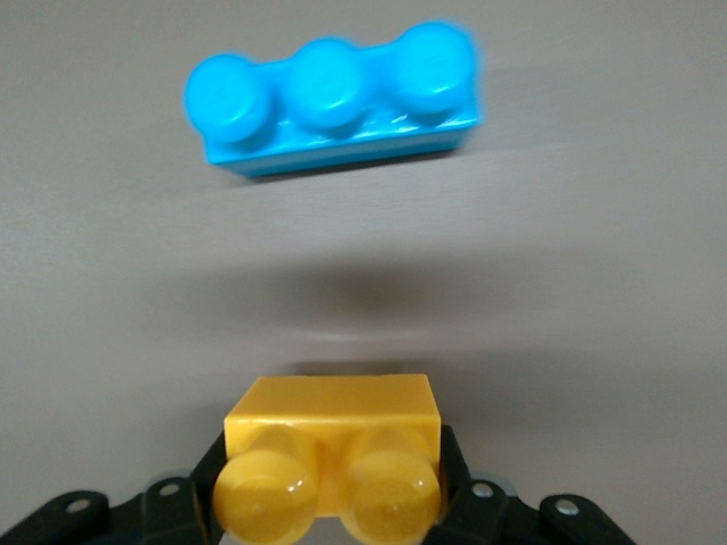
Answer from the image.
Operator: How far into the scene is the yellow block at 332,455, counting from the camera? Answer in a sentence.
Robot: The distance between the lens and the yellow block at 332,455 is 12.9 cm.
Operator: Distance from camera to the point at 471,427: does it exceed 8 cm?
Robot: Yes.
Operator: Which one is more distant from the lens: the blue brick at 335,95 or the point at 317,223? Answer in a sentence.
Robot: Comparing the point at 317,223 and the blue brick at 335,95, the more distant object is the point at 317,223.
Operator: Between the point at 475,61 and the blue brick at 335,95, what's the distance? Answer in a sentence.
Robot: The estimated distance from the blue brick at 335,95 to the point at 475,61 is 4.3 cm.
Operator: Find out if the point at 155,139 is farther than 10 cm from the camera
Robot: Yes.
